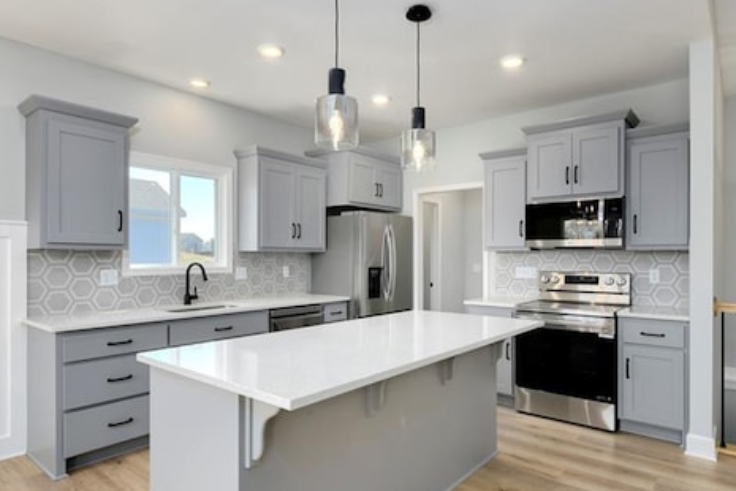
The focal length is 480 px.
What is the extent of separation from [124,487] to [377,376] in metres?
1.95

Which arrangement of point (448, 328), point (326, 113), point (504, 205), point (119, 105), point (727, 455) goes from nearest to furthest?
point (326, 113) < point (448, 328) < point (727, 455) < point (119, 105) < point (504, 205)

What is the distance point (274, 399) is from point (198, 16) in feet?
7.99

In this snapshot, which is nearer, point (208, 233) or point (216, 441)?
point (216, 441)

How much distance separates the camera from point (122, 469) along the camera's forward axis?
9.21ft

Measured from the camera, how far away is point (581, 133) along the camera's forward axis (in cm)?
387

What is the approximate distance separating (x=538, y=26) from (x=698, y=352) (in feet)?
7.46

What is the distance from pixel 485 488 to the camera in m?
2.59

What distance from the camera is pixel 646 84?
3960mm

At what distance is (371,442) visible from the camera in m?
2.06

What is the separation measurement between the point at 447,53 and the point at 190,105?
2.17 m

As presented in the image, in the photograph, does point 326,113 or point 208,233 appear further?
point 208,233

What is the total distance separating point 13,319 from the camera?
9.94 feet

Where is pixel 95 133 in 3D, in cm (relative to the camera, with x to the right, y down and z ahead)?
(-180, -73, 322)

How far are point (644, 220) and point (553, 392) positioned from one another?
1476 mm

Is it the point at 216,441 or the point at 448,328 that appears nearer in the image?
the point at 216,441

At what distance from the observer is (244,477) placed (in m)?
1.51

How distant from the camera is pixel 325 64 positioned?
11.5ft

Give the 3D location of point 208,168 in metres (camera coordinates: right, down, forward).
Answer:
(-1.39, -0.66, 4.21)

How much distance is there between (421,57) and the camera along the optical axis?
11.2ft

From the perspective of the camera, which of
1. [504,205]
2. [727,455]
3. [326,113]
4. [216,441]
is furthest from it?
[504,205]

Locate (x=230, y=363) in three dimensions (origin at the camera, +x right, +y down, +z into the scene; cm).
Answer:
(-48, 42, 166)

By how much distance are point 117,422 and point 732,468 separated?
3797mm
